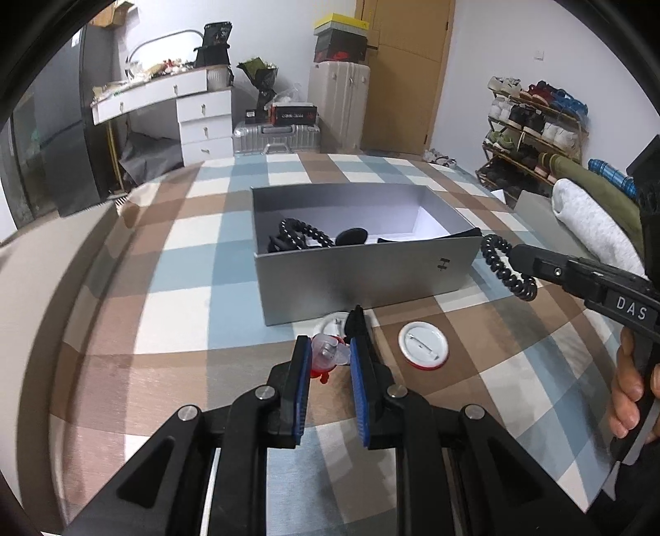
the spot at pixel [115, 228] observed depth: 8.7 in.
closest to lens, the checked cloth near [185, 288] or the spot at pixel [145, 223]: The checked cloth near [185, 288].
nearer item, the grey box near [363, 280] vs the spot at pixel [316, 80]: The grey box near [363, 280].
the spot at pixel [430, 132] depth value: 80.0 in.
